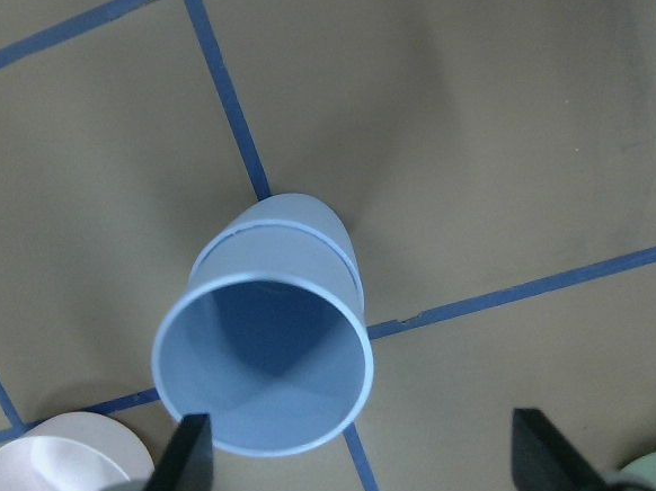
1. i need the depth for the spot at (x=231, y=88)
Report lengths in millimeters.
304 mm from the camera.
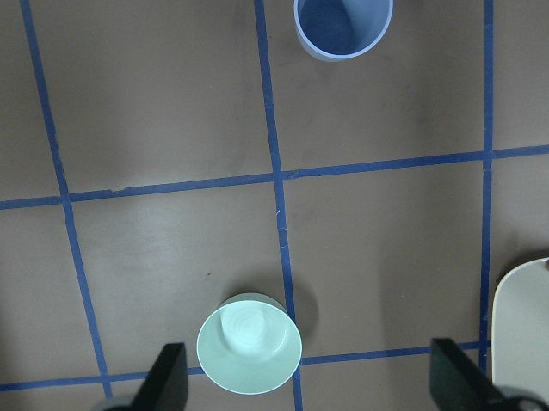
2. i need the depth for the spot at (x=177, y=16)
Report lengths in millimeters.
414 mm from the camera.
